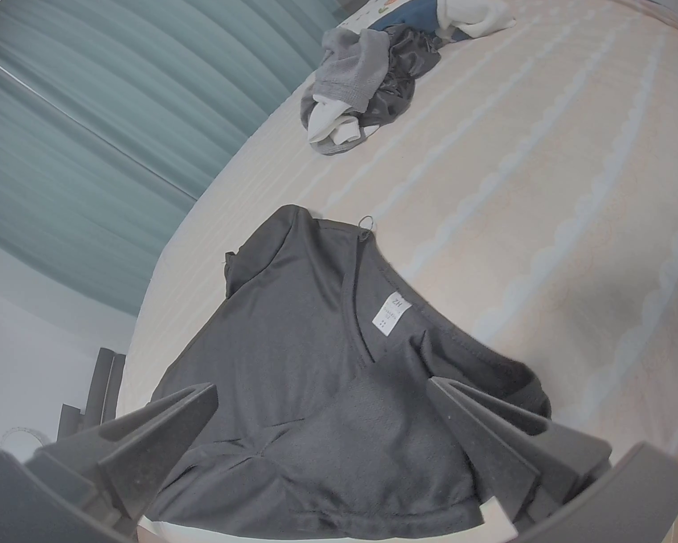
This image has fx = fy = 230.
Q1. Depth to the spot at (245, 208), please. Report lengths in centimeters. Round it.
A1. 50cm

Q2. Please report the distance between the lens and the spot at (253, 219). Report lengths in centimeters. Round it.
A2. 44cm

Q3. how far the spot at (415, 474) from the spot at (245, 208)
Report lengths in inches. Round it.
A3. 22in

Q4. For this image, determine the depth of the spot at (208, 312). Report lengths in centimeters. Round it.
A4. 39cm

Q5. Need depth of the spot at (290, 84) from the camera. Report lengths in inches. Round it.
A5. 45in

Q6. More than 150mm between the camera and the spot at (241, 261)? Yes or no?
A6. Yes

